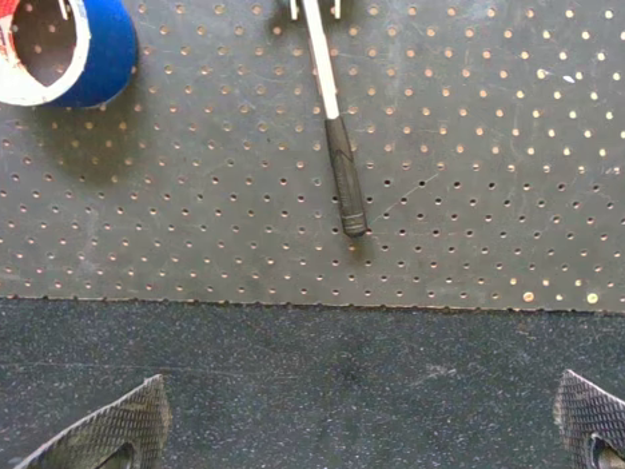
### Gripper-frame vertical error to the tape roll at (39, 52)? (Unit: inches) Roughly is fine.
up: 2 in

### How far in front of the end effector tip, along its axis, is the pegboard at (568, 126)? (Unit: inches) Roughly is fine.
9 in

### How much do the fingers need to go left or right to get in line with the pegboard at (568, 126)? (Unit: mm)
right: 134 mm

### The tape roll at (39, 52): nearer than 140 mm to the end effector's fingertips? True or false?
false

